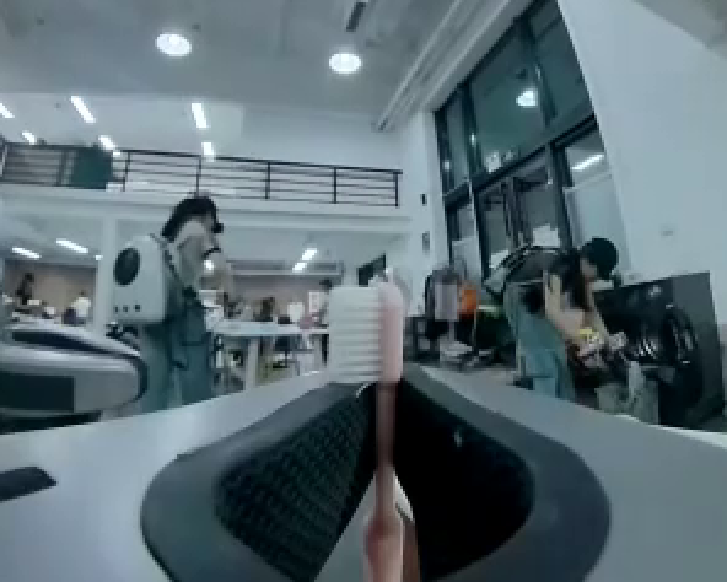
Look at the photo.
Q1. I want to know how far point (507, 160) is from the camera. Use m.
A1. 4.31

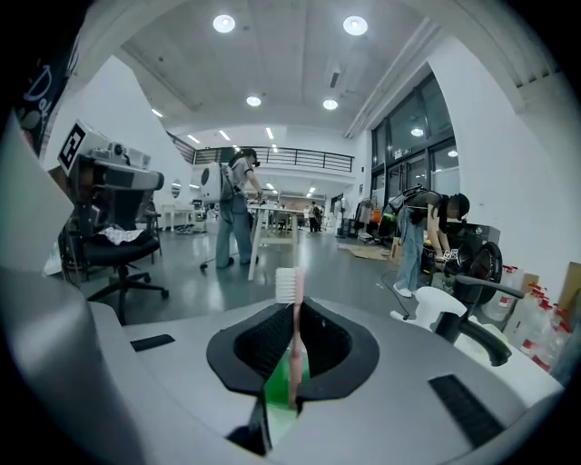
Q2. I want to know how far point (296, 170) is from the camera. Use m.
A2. 5.59

